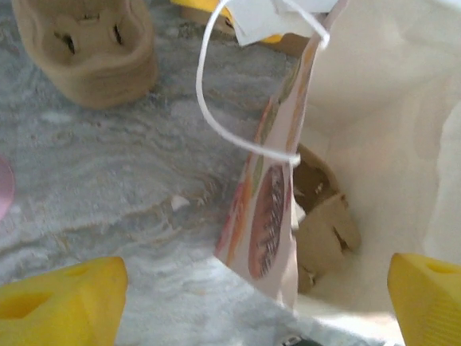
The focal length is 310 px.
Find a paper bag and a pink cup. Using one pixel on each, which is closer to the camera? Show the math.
Paper bag: pixel (400, 96), depth ~ 30.0 cm
Pink cup: pixel (2, 174), depth ~ 33.2 cm
Depths: 30.0 < 33.2
Closer to the camera: paper bag
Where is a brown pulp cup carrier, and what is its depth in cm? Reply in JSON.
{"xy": [85, 27], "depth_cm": 30.7}
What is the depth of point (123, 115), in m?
0.395
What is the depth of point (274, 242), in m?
0.159
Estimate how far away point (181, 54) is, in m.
0.430
